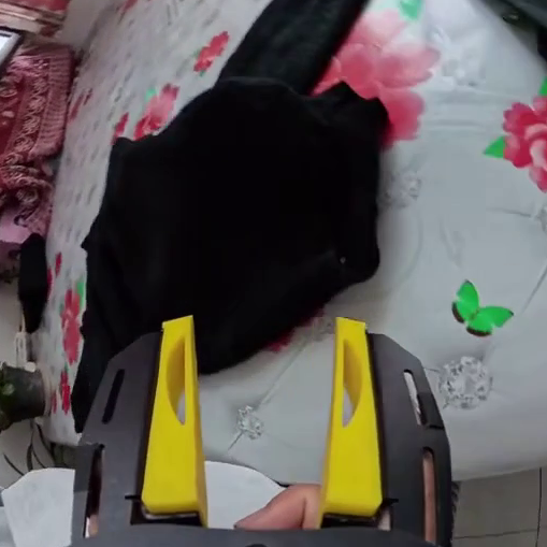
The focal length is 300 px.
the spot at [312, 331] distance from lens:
270 millimeters.
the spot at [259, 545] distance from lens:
40 millimeters.
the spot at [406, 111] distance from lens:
244 millimeters.
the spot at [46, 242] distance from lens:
1135 millimeters.
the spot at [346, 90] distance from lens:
269 millimeters.
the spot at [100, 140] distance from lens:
803 millimeters.
